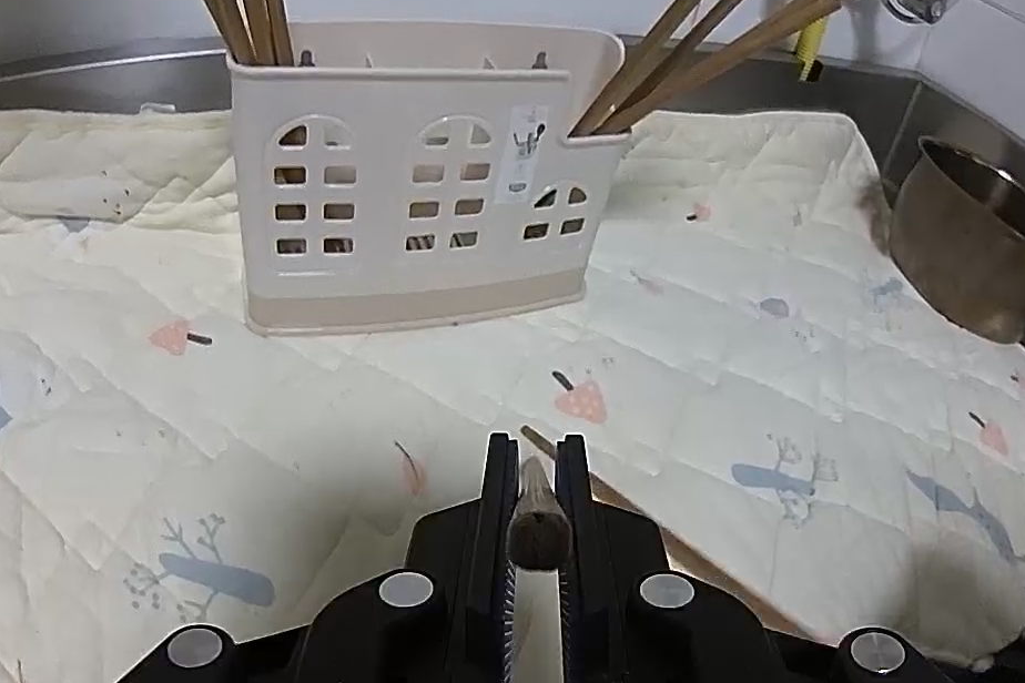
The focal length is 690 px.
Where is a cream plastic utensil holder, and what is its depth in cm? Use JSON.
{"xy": [405, 189], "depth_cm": 30.2}
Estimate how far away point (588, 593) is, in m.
0.08
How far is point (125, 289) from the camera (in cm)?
31.9
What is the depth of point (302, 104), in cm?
25.9
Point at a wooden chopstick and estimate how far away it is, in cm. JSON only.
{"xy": [676, 9], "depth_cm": 25.8}
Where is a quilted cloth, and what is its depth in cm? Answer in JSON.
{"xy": [97, 465], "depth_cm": 24.1}
